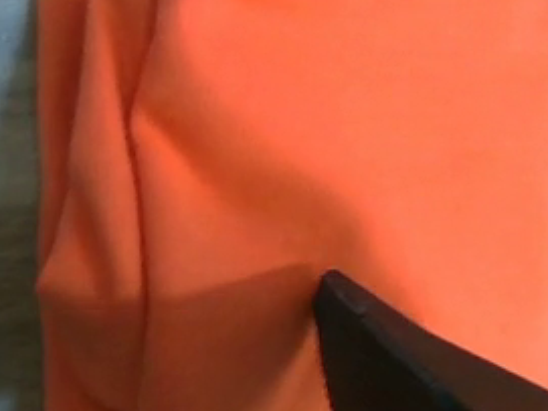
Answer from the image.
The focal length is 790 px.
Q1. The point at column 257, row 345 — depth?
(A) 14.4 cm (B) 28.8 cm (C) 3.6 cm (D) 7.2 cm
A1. A

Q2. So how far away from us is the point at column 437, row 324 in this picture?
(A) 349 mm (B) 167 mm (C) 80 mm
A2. B

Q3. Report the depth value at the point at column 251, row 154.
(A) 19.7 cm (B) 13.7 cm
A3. B

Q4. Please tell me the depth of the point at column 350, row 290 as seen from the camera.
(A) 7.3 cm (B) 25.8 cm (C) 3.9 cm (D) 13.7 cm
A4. D

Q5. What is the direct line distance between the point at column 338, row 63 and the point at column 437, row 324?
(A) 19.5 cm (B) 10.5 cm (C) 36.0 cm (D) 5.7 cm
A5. D

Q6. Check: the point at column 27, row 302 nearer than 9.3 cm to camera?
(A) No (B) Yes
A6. A

